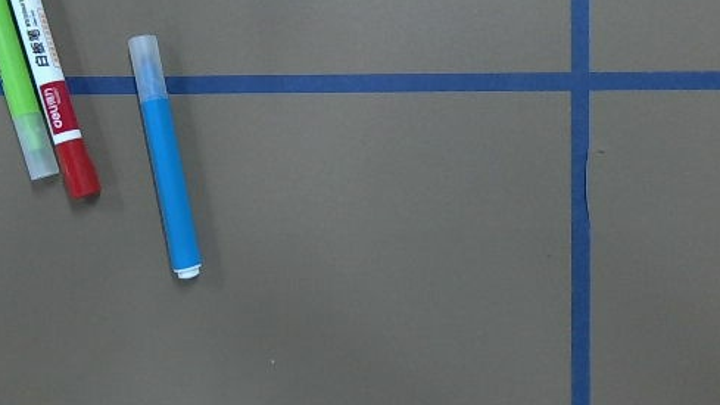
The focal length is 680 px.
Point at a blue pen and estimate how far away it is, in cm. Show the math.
Location: (145, 49)
Edges: (140, 35), (189, 278)
Size in pixels = √((189 − 140)² + (278 − 35)²) = 248 px
Physical size ≈ 13.3 cm
Depth = focal length × physical size ÷ size in pixels = 680 × 13.3 ÷ 248 = 36.5 cm
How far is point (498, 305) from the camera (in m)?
0.371
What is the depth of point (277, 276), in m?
0.375
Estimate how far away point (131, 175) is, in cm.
37.9
